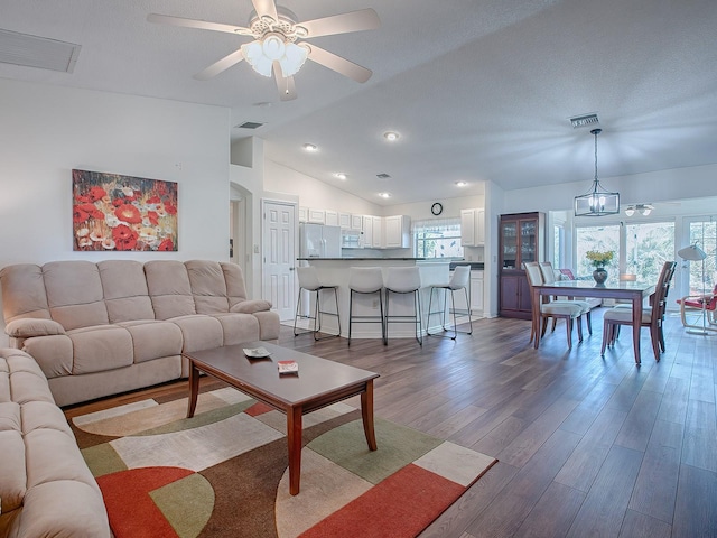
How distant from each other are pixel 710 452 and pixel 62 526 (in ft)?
9.47

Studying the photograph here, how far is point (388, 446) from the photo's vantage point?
7.10 feet

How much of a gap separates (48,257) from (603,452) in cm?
457

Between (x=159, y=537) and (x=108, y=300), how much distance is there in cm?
261

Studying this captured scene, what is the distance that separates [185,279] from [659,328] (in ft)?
17.2

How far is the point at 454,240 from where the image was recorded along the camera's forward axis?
26.2ft

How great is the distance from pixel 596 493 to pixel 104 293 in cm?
385

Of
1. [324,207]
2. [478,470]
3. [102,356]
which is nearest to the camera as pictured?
[478,470]

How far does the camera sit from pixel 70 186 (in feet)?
12.0

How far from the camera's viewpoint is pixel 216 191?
15.5 feet

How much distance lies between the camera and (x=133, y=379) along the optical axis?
117 inches

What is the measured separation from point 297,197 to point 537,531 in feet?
19.4

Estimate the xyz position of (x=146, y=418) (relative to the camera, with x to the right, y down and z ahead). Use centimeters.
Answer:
(-139, 98, 253)

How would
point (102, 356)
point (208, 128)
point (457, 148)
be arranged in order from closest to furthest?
point (102, 356) → point (208, 128) → point (457, 148)

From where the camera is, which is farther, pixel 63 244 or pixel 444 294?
pixel 444 294

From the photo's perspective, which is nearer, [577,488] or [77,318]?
[577,488]

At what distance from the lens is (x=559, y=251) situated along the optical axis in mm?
8258

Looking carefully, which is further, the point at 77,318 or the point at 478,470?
the point at 77,318

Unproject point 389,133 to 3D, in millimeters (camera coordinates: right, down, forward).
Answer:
(432, -1894, 5418)

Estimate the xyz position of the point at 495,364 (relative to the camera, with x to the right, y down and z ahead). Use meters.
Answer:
(1.37, 0.95, 3.84)

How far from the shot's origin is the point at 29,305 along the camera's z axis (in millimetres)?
3068

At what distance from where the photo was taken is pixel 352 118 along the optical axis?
5.09m

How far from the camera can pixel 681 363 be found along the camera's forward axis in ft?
12.6
